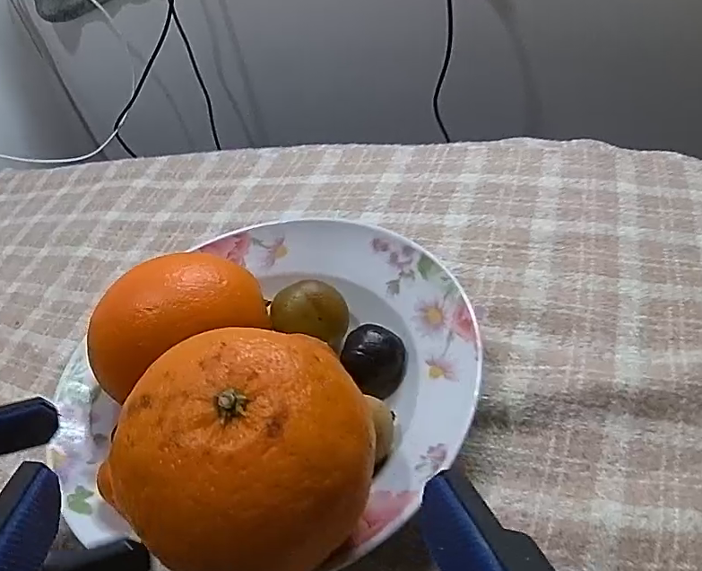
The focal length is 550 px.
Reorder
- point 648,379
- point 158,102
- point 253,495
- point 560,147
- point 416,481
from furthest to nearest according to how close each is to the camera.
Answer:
point 158,102 → point 560,147 → point 648,379 → point 416,481 → point 253,495

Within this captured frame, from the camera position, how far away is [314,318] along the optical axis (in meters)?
0.226

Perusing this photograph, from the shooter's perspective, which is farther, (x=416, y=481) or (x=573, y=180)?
(x=573, y=180)

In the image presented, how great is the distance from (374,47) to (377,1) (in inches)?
1.81

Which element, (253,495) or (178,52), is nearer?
(253,495)

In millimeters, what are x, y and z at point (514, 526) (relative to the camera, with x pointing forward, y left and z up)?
(171, -59, -79)

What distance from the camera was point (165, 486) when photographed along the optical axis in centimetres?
12.0

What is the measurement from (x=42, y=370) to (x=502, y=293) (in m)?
0.252

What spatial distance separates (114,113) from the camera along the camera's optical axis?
0.624m

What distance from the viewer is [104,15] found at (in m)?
0.516

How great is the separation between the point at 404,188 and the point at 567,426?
0.576ft

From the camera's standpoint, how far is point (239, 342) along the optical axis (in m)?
0.143

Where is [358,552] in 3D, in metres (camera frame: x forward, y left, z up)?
(0.146, -0.005, -0.076)

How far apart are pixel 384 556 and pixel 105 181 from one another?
37.3 cm

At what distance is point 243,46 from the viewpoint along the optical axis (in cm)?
51.2

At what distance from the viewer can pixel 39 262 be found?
1.189 ft

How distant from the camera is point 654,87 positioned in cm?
40.4

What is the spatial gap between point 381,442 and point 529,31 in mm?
383

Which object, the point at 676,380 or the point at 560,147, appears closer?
the point at 676,380

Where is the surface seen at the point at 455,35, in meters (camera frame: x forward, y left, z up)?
(0.441, -0.099, 0.215)

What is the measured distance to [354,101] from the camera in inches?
20.62

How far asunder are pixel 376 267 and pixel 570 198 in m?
0.127

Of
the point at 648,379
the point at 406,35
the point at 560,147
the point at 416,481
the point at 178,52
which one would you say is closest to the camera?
the point at 416,481
